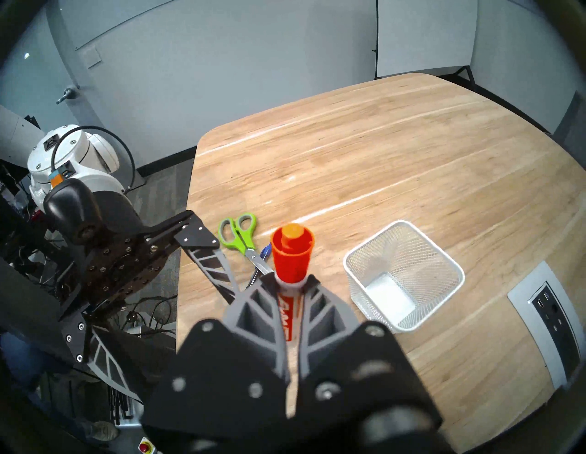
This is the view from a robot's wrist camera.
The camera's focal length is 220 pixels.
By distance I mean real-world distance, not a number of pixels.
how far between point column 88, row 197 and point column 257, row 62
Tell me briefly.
Approximately 1.9 meters.
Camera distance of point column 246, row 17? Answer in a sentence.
I'd say 1.3 meters.
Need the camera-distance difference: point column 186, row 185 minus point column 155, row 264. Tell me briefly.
Roughly 1.6 meters farther from the camera.
